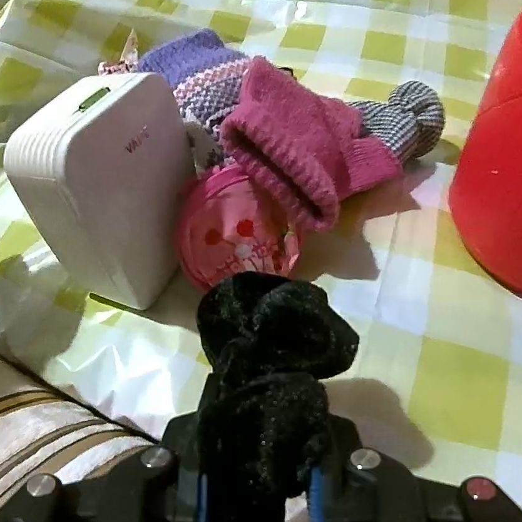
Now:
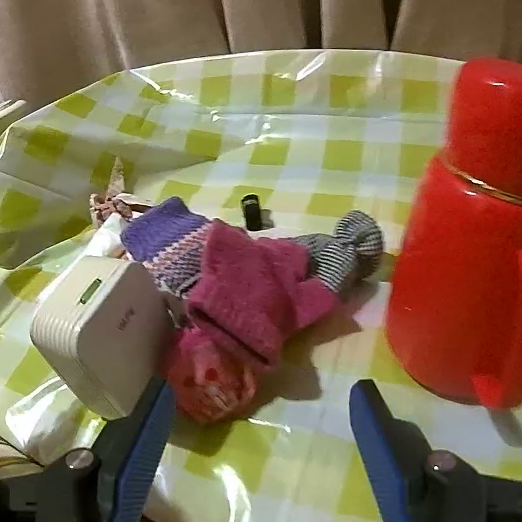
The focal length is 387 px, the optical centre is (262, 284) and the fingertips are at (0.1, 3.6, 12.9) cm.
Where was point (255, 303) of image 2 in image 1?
[307, 145]
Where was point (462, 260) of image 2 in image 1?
out of view
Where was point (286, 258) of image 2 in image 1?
[338, 112]
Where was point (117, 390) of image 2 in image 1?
[117, 244]
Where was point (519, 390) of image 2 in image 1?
out of view
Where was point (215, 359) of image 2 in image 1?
[252, 207]
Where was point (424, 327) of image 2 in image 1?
[507, 200]
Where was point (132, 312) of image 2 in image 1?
[146, 134]
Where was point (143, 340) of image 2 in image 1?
[155, 179]
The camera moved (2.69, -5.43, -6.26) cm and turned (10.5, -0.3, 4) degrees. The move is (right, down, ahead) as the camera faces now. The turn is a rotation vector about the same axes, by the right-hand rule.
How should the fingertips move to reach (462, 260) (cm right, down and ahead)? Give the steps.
Same point in image 1: out of view, so can't triangulate
Depth by eye ≈ 20.1 cm
Right of the camera ≈ 11.5 cm
Down from the camera ≈ -1.4 cm
From the fingertips = (right, down, depth) − fingertips = (11.5, -1.4, 20.1) − (0.1, 3.6, 12.9) = (11.4, -5.0, 7.2) cm
If I closed now, would that point be between the fingertips? no
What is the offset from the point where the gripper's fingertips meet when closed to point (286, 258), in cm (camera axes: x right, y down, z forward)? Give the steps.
Same point in image 1: (338, 112)
Lens distortion: too large to triangulate
Depth by eye ≈ 32.7 cm
Right of the camera = (x − centre x) × depth / focal length = (286 − 262) × 32.7 / 387 = 2.0 cm
Down from the camera = (y − centre y) × depth / focal length = (258 − 284) × 32.7 / 387 = -2.2 cm
From the fingertips = (right, down, depth) − fingertips = (2.0, -2.2, 32.7) − (0.1, 3.6, 12.9) = (1.9, -5.8, 19.8) cm
If I closed now, would that point be between the fingertips? no
